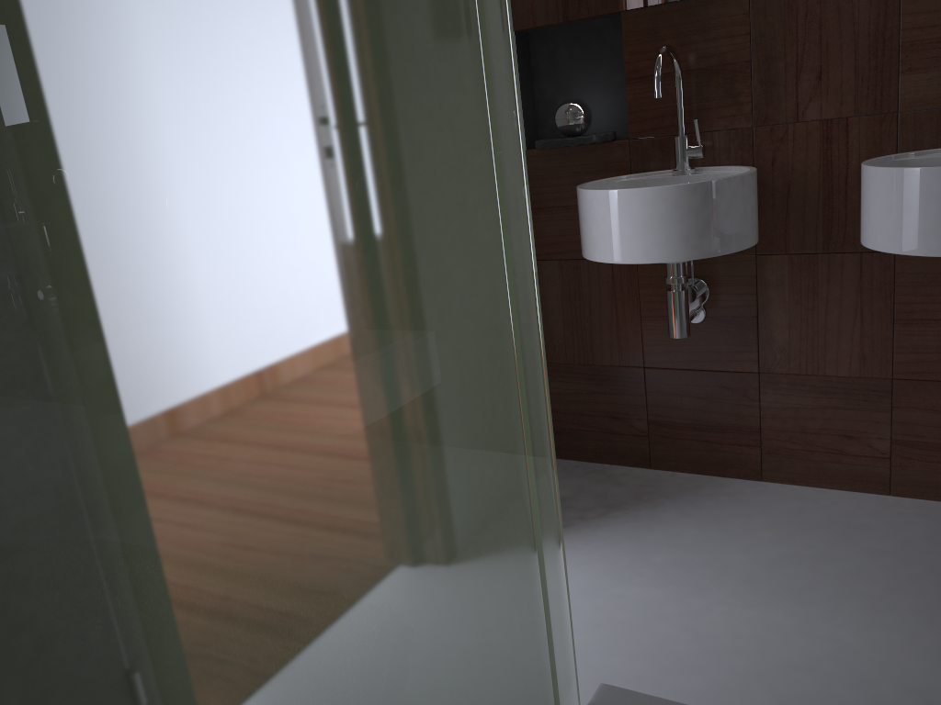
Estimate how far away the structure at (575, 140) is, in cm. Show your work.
Endpoints: (535, 145), (615, 136)
Actual span ≈ 22.3 cm
Span in pixels = √((615 − 535)² + (145 − 136)²) = 81 px
Focal length ≈ 810 px
Depth = focal length × actual span / span in pixels = 810 × 22.3 / 81 = 223.0 cm
